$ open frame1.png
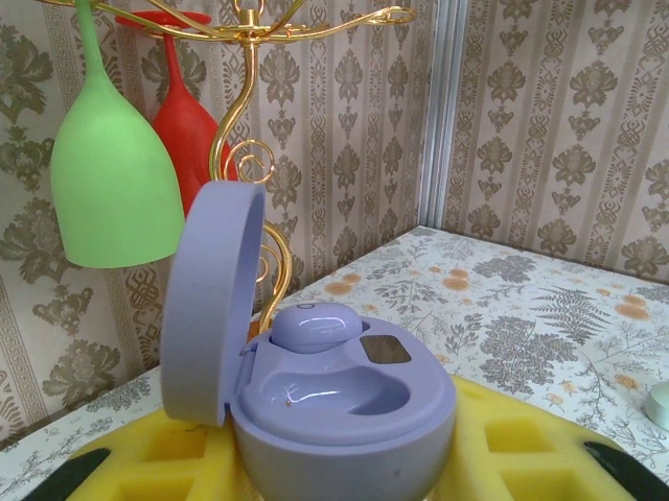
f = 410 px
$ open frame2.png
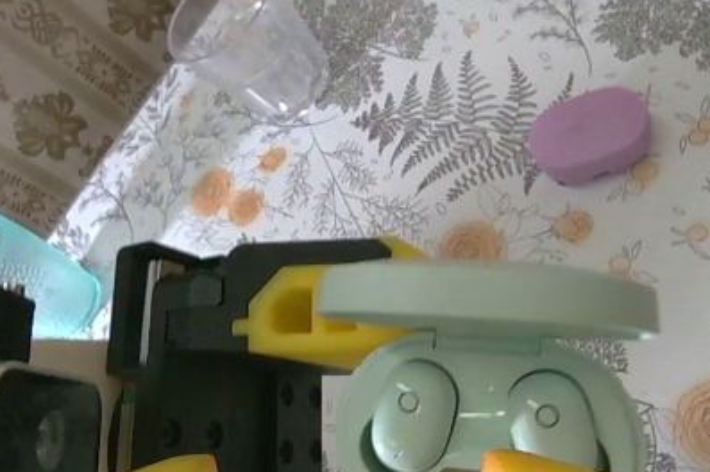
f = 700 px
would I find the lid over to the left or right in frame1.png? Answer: left
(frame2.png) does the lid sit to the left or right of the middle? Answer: right
